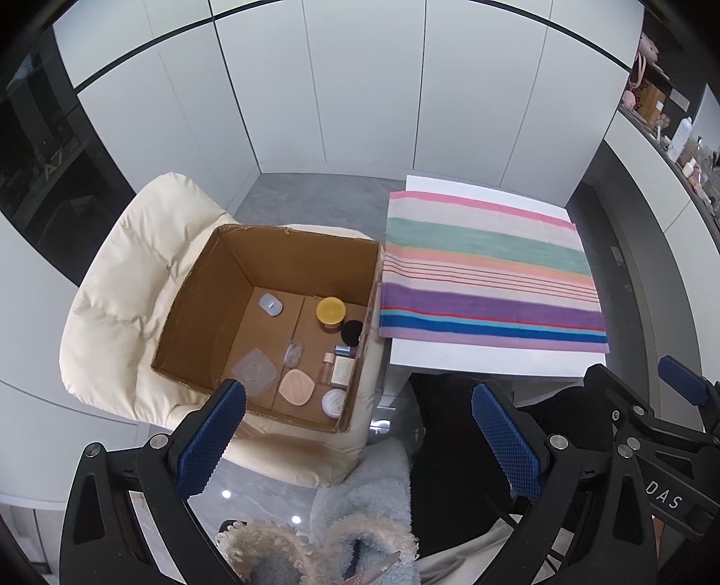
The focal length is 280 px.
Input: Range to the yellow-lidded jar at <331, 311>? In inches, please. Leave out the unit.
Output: 20.5
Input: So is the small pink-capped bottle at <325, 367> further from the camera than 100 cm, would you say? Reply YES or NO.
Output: NO
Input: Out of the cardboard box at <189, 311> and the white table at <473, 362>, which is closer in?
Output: cardboard box
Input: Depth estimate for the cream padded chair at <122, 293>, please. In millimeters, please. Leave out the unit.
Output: 384
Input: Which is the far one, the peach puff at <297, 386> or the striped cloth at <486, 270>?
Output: striped cloth
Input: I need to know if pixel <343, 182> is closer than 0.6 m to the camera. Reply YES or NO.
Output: NO
